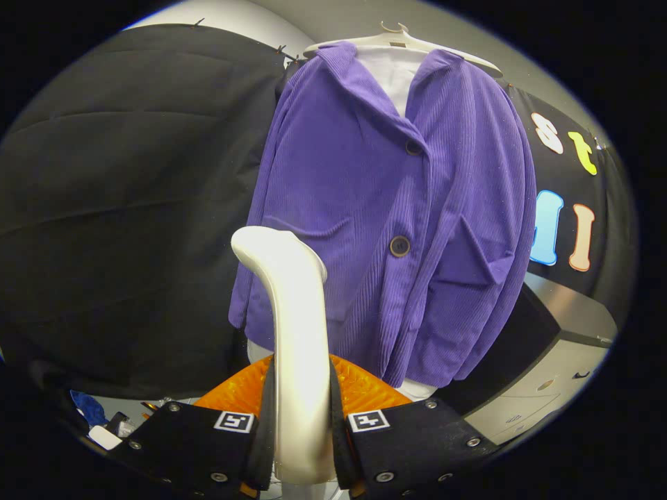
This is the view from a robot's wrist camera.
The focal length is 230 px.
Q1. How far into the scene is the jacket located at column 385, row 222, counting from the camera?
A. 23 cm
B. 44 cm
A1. A

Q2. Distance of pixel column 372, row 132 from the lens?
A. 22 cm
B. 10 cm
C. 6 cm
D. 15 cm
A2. A

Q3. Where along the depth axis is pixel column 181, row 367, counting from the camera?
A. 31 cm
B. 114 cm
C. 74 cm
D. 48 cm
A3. C

